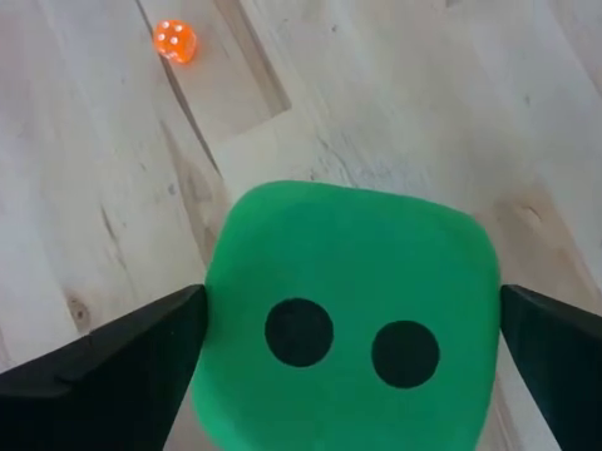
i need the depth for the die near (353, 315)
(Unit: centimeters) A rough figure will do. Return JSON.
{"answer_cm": 10}

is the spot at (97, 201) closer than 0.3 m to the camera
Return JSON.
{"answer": true}

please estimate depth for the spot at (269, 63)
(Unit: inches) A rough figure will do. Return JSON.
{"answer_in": 8}

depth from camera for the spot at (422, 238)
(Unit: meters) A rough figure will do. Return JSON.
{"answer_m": 0.10}

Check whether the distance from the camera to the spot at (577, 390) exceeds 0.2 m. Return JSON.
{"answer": false}

